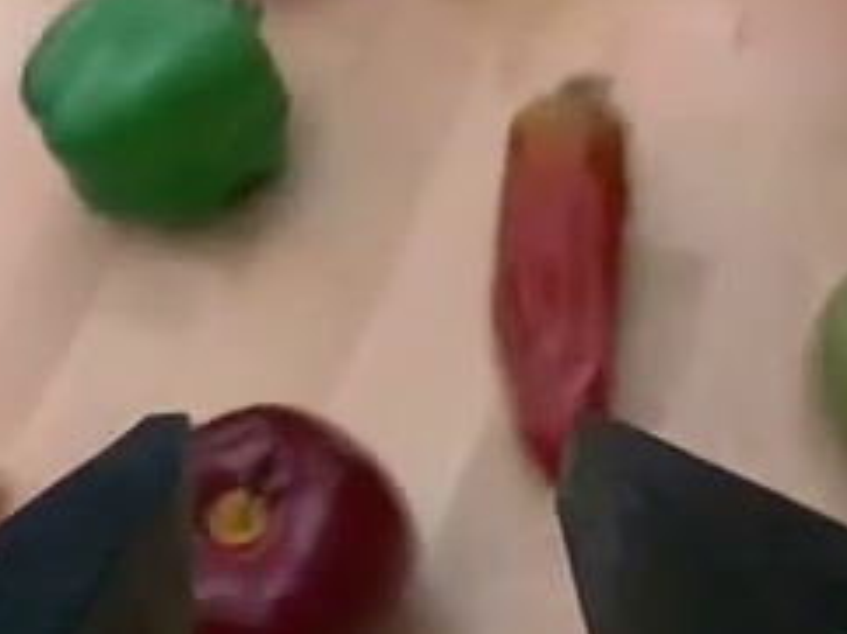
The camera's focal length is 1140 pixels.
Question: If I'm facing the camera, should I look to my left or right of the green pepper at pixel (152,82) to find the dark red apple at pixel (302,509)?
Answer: left

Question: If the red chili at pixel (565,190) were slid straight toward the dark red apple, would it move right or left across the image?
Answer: left

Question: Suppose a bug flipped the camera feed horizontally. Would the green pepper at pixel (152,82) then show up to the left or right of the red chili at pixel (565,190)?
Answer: right

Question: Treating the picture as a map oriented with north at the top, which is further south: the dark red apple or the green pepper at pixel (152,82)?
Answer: the dark red apple

